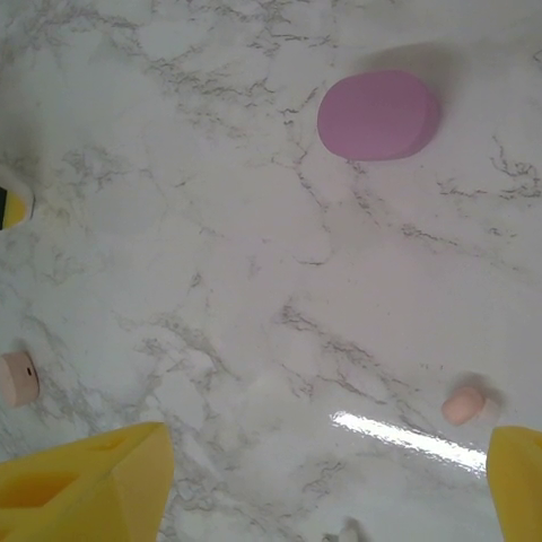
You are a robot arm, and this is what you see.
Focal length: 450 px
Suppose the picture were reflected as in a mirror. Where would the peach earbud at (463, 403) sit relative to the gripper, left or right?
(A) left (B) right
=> A
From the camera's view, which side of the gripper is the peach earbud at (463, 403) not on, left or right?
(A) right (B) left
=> B
